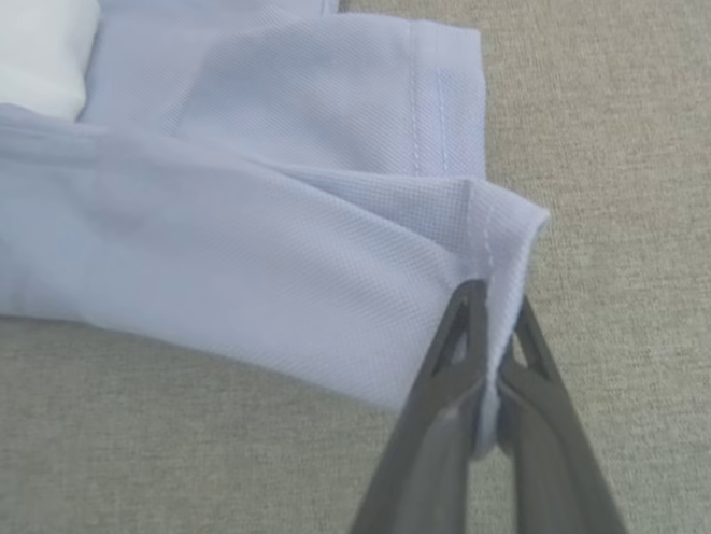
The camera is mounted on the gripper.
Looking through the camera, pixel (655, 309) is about 15.3 centimeters away.
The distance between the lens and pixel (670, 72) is 18.0 centimeters.
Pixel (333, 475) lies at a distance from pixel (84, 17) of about 20.0 centimeters.
